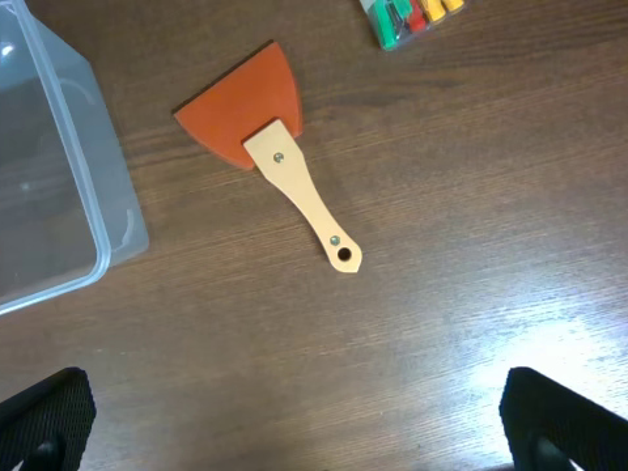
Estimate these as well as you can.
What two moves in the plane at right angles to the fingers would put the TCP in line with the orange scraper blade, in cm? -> 3.2 cm to the left and 3.0 cm up.
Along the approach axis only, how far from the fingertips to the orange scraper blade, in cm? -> Approximately 27.0 cm.
